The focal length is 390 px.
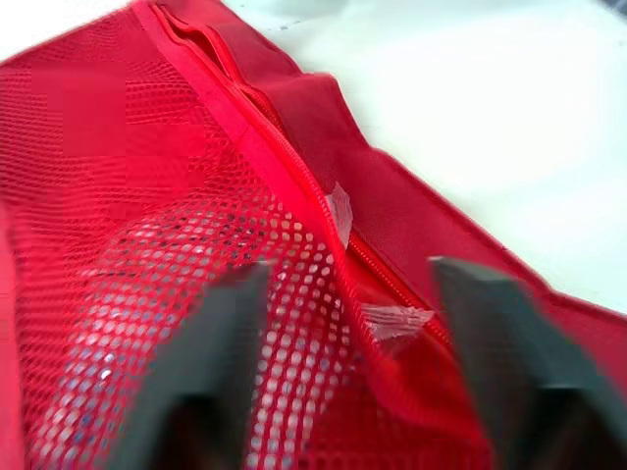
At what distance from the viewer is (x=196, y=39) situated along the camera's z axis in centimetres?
19.2

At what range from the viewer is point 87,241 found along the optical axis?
13.7 cm

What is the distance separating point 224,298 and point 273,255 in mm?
41

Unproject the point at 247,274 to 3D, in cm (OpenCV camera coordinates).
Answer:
(-1.4, 0.8, 8.3)

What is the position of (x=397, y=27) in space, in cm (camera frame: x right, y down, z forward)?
(4.9, -12.1, 22.4)

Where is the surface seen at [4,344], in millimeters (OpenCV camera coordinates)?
(-94, 34, 117)

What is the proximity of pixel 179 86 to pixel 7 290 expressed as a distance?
10.8cm

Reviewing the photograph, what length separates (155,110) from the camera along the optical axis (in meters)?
0.179

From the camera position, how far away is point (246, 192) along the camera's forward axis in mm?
130

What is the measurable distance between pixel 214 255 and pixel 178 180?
0.153 ft

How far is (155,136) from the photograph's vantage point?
0.166m

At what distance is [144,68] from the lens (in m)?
0.206

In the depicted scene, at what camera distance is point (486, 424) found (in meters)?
0.069

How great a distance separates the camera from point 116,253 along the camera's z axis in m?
0.124

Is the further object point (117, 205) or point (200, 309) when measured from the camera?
point (117, 205)

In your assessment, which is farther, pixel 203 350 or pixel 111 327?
pixel 111 327

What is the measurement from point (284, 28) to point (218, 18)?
0.039 metres

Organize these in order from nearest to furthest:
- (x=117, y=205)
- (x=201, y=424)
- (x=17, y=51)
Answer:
(x=201, y=424) < (x=117, y=205) < (x=17, y=51)

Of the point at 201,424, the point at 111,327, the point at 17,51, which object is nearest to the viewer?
the point at 201,424

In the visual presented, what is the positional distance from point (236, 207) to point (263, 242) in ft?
0.058

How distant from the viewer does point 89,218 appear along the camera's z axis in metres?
0.144

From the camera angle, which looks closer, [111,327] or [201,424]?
[201,424]

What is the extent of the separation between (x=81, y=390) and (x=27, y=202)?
99 mm
